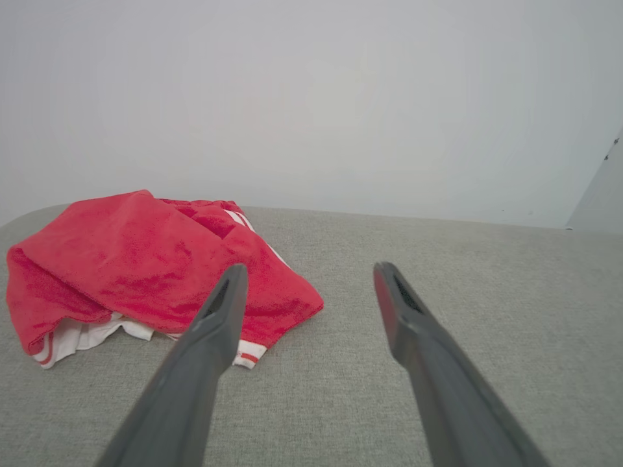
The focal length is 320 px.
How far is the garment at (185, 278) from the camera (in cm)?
24.3
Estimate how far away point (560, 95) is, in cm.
55.2
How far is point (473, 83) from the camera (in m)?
0.528
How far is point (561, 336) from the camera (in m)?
0.275
